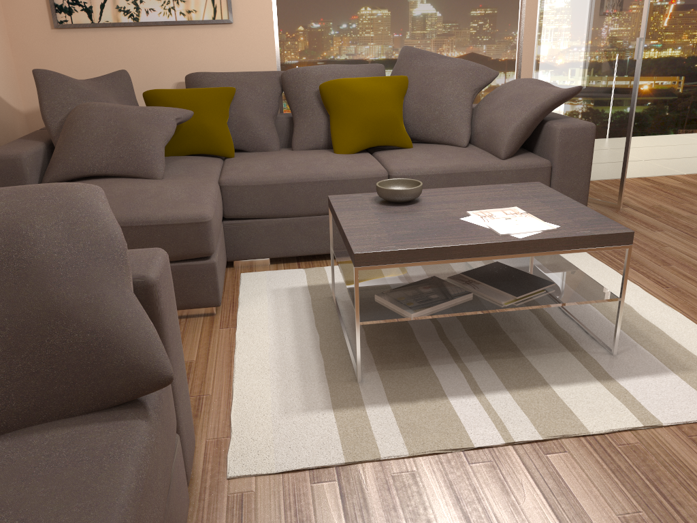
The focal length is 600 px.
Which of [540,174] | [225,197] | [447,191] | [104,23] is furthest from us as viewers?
[104,23]

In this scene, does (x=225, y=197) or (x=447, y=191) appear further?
(x=225, y=197)

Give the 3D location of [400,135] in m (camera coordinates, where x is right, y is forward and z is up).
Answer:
(0.35, 4.04, 0.85)

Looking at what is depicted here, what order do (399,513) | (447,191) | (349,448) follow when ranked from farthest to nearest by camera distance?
1. (447,191)
2. (349,448)
3. (399,513)

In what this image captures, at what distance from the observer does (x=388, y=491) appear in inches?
73.0

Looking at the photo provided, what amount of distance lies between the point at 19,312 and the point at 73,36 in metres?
3.79

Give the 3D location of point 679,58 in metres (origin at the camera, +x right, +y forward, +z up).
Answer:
(4.58, 8.35, 2.81)

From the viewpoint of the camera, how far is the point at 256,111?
419cm

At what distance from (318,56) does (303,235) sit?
5.91 ft

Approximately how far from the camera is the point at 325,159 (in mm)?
3775

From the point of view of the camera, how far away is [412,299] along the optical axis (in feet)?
8.14

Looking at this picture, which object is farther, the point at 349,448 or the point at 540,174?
the point at 540,174

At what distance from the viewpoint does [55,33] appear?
4.35m

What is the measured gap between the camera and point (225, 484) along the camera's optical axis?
190 cm

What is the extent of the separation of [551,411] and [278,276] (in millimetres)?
1806

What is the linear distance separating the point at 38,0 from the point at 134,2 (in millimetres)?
655

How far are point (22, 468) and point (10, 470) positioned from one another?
0.02 meters

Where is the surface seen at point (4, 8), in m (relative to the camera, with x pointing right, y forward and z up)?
(-2.42, 4.25, 1.78)

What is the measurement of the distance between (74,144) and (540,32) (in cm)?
359

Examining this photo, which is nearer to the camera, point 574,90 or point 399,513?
point 399,513

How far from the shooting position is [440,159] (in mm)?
3742

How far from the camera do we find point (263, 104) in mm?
4221

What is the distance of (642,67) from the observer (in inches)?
334
